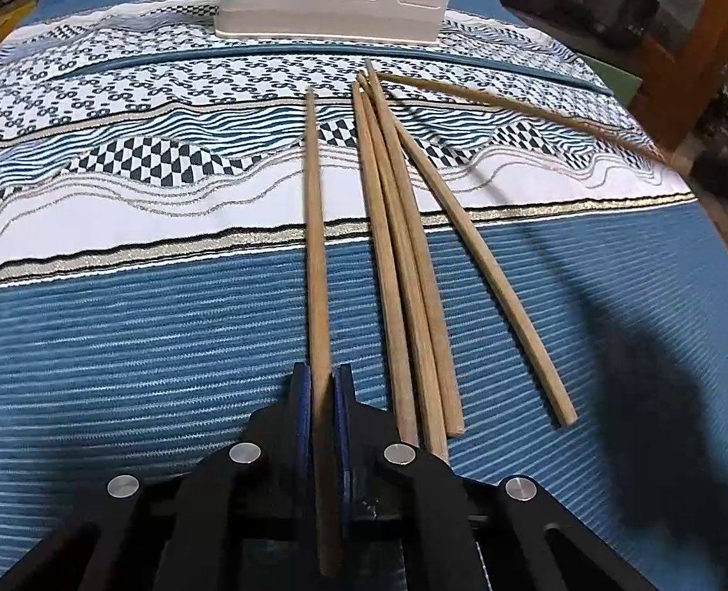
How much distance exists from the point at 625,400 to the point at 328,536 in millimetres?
150

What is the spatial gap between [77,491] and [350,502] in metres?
0.092

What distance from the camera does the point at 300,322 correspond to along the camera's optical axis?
0.460 feet

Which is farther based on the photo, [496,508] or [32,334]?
[32,334]

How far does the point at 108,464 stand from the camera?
0.097 meters

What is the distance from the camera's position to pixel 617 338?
0.176 meters

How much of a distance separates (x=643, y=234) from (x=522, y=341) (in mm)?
172

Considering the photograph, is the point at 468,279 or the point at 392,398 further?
the point at 468,279

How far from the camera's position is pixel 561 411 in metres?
0.141

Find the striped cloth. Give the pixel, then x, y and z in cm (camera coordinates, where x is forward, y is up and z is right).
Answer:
[64,350], at (11.0, -2.1, -10.6)

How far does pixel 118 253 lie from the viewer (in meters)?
0.134

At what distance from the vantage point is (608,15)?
28.68 inches

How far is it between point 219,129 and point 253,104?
0.031 metres

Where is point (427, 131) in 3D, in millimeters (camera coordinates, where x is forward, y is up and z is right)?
(221, 97, 40)

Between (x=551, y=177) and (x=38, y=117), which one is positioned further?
(x=551, y=177)

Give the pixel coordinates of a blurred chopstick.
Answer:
(517, 107)

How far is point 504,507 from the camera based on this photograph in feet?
0.208

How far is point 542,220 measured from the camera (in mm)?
205

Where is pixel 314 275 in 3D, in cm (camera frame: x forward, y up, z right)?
(14.8, 0.7, -1.9)
